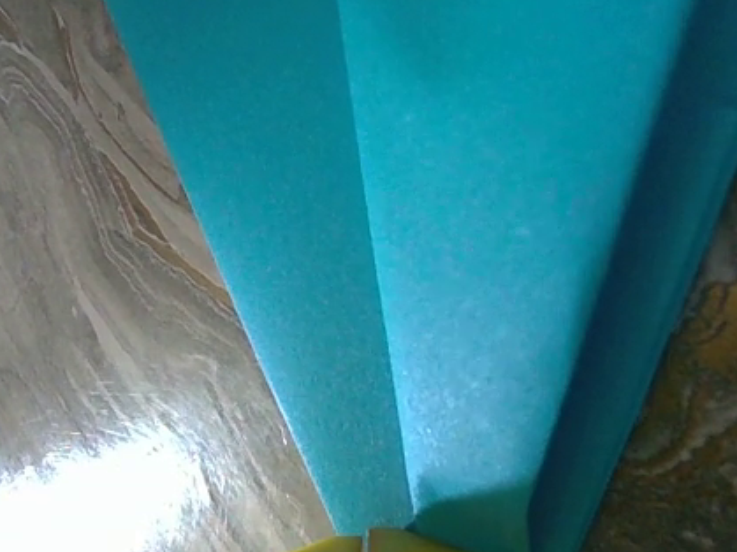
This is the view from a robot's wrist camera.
What's the depth of pixel (474, 116) in this frame in cm? Round it. Spell it out.
seven centimetres
how far away is pixel (357, 199) from the camera in this shot
I need it in cm. Round it. Spell it out.
eight centimetres
is the camera less than 4.8 centimetres away from pixel (521, 187)
nope
how far is pixel (357, 199) from pixel (474, 116) in real life
I need it in cm. Round it. Spell it out.
two centimetres
What's the camera's distance to pixel (343, 315) in cm? Round it. Spell it out.
nine centimetres
Work out how far pixel (41, 252) is from the camera's viewpoint. I need it in cm. Round it. Spell it out.
fourteen centimetres
Is pixel (241, 43) nearer the camera than pixel (727, 164), or is it the reverse?
pixel (727, 164)
Pixel (521, 187) is how far from pixel (241, 43) in cm? Round it. Spell it out.
four centimetres
